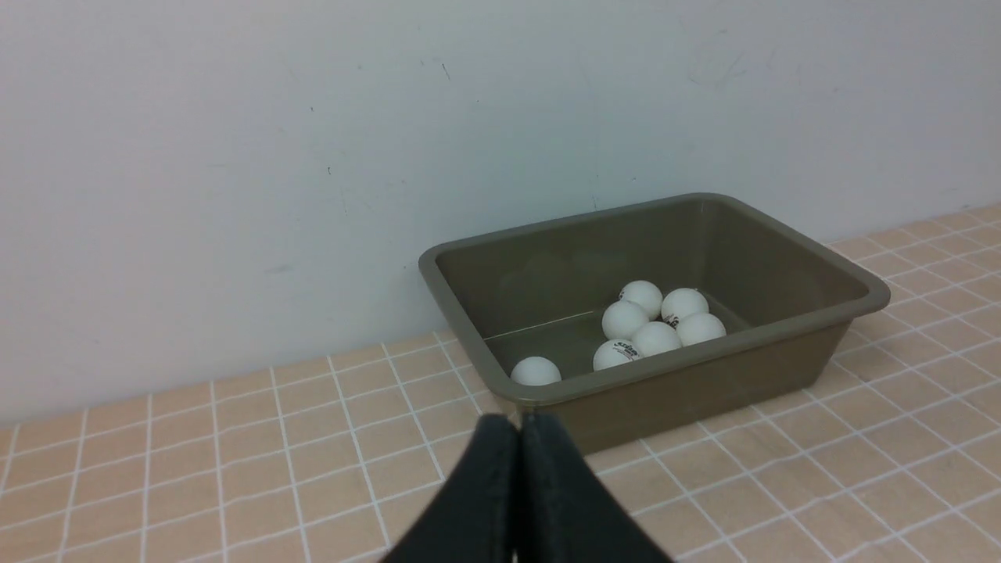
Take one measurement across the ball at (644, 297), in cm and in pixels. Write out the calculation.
True size: about 3.6 cm
Opposite edges: (626, 285), (660, 308)
Apparent size = sqrt((660 - 626)^2 + (308 - 285)^2) = 41 px
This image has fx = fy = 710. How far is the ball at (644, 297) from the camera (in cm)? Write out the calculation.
Distance = focal length * true size / apparent size = 710 * 3.6 / 41 = 62.3 cm
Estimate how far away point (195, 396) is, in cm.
59.1
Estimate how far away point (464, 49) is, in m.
0.545
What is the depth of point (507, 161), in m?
0.606
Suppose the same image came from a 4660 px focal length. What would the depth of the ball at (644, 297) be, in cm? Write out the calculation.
Distance = focal length * true size / apparent size = 4660 * 3.6 / 41 = 409.2 cm
